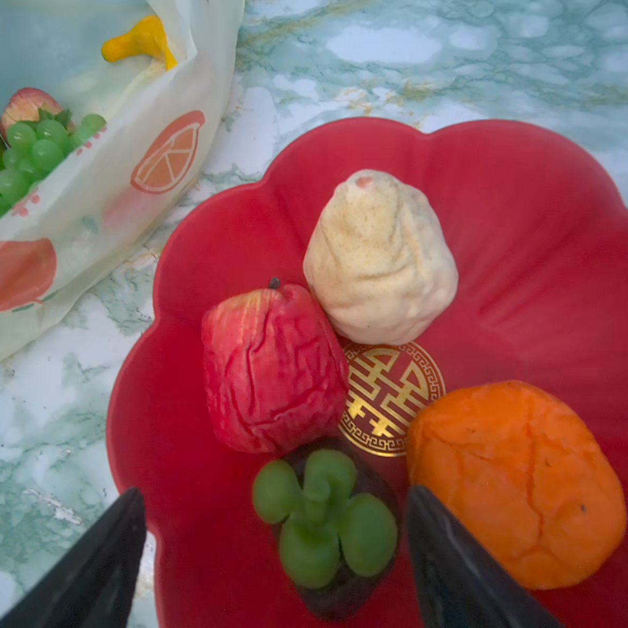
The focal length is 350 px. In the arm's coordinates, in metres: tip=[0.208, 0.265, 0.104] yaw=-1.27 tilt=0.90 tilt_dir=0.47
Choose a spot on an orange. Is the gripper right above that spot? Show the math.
Orange: pixel (505, 454)
Where the gripper would land: (286, 499)
Error right in the image ≈ 0.077 m
Error up in the image ≈ 0.014 m
Image right, in the arm's axes = (cos(yaw), sin(yaw)) = (cos(-1.27), sin(-1.27)) = (0.296, -0.955)
Image up, in the arm's axes = (-sin(yaw), cos(yaw)) = (0.955, 0.296)
Move = error right × image right + error up × image up = 0.077 × (0.296, -0.955) + 0.014 × (0.955, 0.296) = (0.036, -0.069) m
New position = tip + move = (0.208, 0.265) + (0.036, -0.069) = (0.244, 0.196) m
Length of the move = √(0.036² + (-0.069)²) = 0.078 m
Lined up (within 0.02 m)? 0.078 ≥ 0.02, so no
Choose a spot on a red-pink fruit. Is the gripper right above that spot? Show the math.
Red-pink fruit: pixel (275, 362)
Where the gripper would land: (286, 499)
Error right in the image ≈ -0.003 m
Error up in the image ≈ 0.046 m
Image right, in the arm's axes = (cos(yaw), sin(yaw)) = (cos(-1.27), sin(-1.27)) = (0.296, -0.955)
Image up, in the arm's axes = (-sin(yaw), cos(yaw)) = (0.955, 0.296)
Move = error right × image right + error up × image up = -0.003 × (0.296, -0.955) + 0.046 × (0.955, 0.296) = (0.043, 0.016) m
New position = tip + move = (0.208, 0.265) + (0.043, 0.016) = (0.251, 0.281) m
Length of the move = √(0.043² + 0.016²) = 0.046 m
Lined up (within 0.02 m)? 0.046 ≥ 0.02, so no
